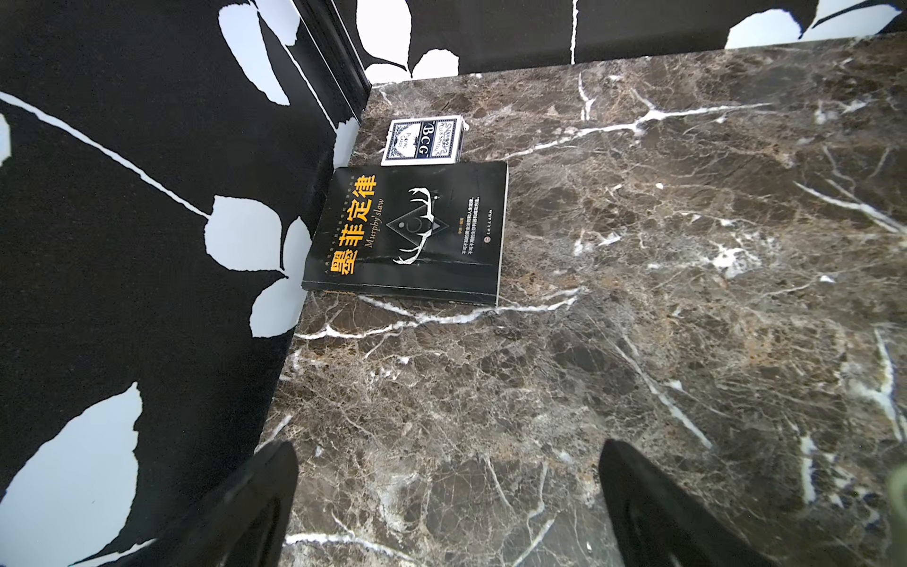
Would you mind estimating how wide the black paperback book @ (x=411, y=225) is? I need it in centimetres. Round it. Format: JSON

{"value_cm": 14}

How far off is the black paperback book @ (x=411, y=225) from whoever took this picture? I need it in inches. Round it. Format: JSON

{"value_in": 13}

